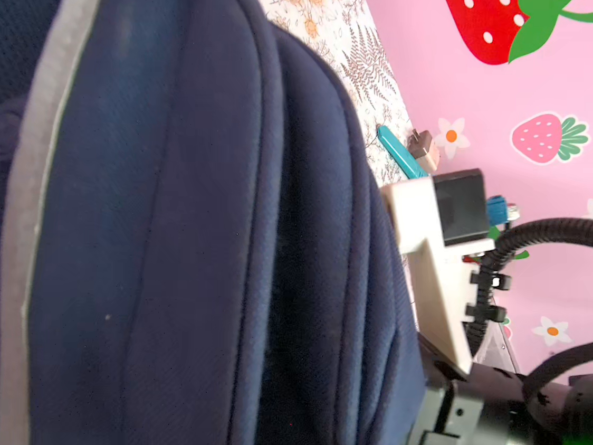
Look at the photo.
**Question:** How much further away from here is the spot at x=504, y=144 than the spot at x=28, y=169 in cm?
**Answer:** 43.5

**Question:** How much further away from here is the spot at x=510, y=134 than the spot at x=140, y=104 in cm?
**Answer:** 42.3

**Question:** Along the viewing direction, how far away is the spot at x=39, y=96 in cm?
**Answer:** 9.6

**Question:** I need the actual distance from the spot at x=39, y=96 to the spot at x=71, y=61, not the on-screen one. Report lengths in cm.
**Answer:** 1.1

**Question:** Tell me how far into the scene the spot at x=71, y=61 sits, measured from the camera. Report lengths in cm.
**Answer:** 9.6

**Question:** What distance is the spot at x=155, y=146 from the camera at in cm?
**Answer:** 9.5

